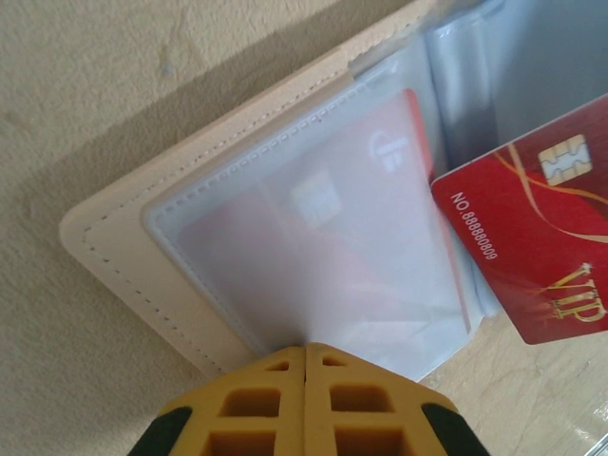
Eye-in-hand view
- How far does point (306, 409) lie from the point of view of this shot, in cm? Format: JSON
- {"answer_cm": 6.3}
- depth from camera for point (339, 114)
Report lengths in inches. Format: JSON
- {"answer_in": 3.0}
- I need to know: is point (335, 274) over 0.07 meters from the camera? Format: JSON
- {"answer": true}
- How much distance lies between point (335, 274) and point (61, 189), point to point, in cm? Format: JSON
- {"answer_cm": 5.9}
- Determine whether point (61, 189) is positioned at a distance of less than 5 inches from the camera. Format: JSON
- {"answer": true}
